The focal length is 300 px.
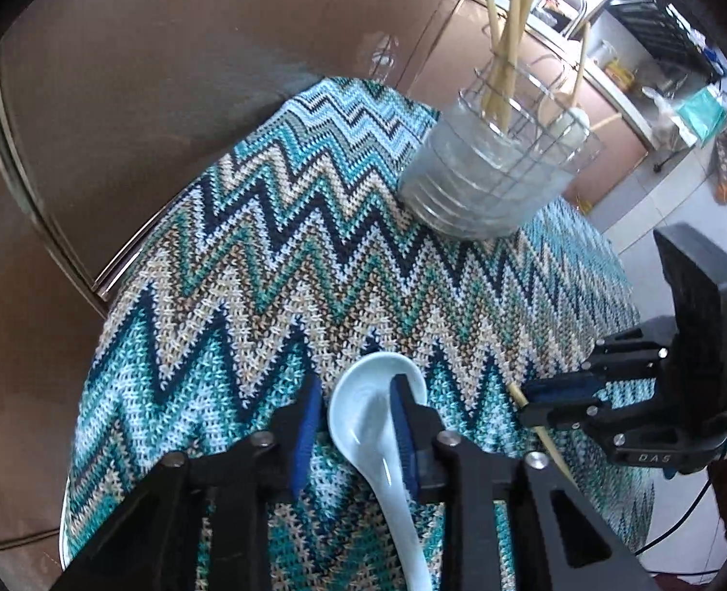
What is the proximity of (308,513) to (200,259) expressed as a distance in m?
0.132

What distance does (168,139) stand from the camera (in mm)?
144

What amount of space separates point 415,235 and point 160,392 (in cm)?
18.2

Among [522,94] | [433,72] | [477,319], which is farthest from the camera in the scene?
[433,72]

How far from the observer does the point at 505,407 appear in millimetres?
162

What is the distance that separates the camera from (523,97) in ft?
0.411

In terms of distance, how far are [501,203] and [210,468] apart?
0.705 feet

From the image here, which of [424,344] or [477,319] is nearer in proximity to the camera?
[424,344]

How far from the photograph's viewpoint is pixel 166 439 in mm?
94

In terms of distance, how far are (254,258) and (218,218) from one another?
3.4cm

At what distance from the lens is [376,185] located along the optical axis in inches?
8.55

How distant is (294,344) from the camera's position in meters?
0.137

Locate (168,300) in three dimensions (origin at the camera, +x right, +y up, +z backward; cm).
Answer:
(-9.2, -0.2, -11.9)

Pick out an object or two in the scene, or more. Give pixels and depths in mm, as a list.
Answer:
- zigzag cloth (263,250): 155 mm
- white spoon (370,414): 120 mm

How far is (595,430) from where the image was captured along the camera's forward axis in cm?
11.2

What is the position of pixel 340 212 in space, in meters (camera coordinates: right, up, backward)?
(-0.015, 0.055, -0.190)

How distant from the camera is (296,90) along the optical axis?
0.261 metres

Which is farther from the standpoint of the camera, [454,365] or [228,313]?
[454,365]
